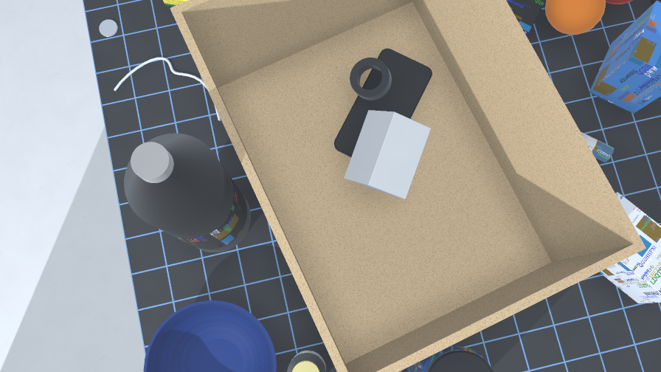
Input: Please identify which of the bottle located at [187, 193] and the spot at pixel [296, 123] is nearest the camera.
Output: The closer one is the bottle located at [187, 193].
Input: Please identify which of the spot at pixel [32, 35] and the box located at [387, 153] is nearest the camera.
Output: The closer one is the box located at [387, 153].
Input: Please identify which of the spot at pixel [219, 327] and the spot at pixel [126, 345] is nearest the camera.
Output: The closer one is the spot at pixel [219, 327].
